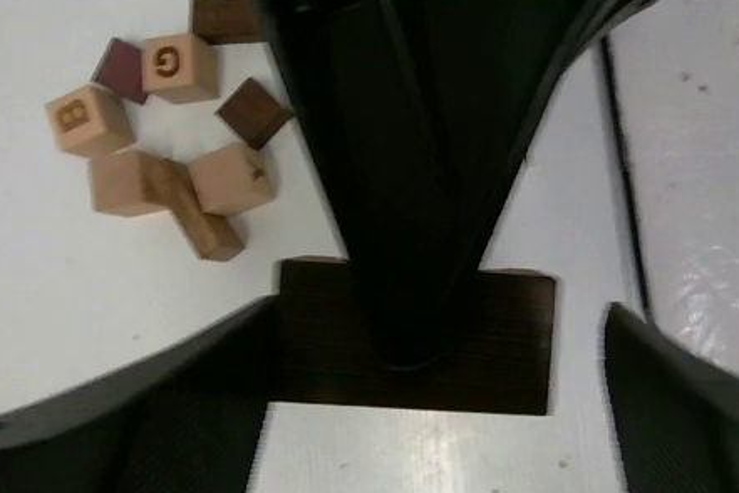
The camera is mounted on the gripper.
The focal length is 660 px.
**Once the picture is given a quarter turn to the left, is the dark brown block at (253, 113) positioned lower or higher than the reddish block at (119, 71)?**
higher

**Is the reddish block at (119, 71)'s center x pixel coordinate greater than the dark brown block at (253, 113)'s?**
no

